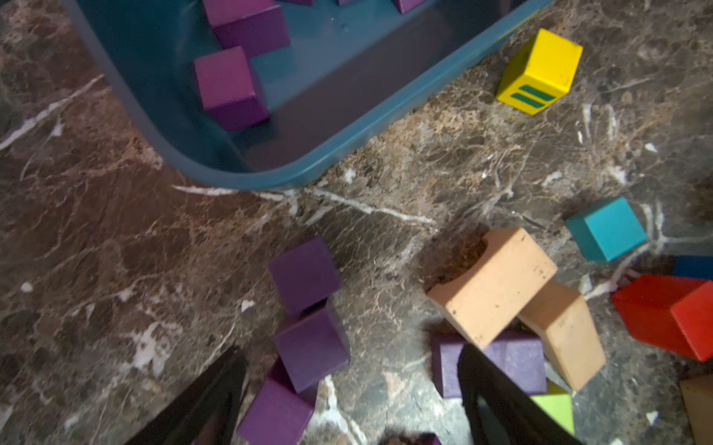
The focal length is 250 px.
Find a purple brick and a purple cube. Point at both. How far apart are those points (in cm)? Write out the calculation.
Purple brick: at (248, 23), depth ≈ 14.5 cm
Purple cube: at (303, 271), depth ≈ 13.0 cm
Offset across the image ≈ 13.6 cm
Depth offset = 14.5 - 13.0 = 1.5 cm
Total distance = √(offset across the image² + depth offset²) = √(13.6² + 1.5²) = 13.7 cm
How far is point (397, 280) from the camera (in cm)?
16.0
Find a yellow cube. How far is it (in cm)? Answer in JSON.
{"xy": [538, 78], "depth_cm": 14.5}
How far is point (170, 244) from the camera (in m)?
0.16
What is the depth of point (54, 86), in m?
0.17
